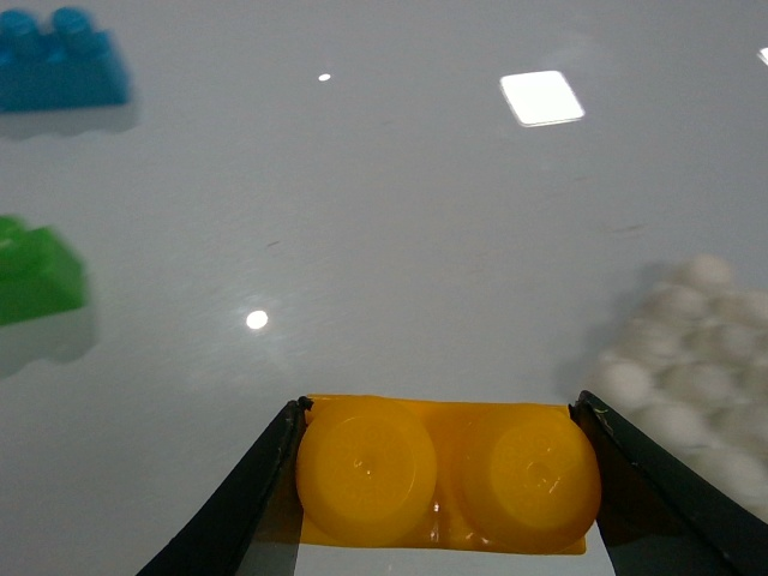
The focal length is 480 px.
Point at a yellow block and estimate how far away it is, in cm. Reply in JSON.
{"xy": [396, 473], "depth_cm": 8.2}
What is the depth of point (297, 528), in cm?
8.6
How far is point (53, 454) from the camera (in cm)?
23.6
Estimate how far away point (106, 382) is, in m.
0.255
